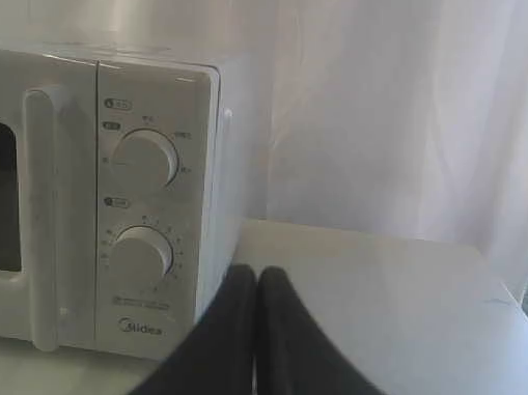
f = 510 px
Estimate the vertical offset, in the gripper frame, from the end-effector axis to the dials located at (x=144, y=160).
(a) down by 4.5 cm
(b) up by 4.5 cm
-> (a)
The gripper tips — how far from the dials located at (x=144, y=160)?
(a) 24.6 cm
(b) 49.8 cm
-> (a)
